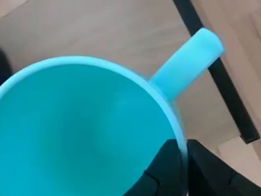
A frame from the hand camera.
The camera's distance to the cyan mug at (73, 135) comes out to 0.14 m.
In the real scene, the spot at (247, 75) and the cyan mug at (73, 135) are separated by 0.27 m, point to point.
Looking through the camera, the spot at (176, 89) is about 0.11 m away.
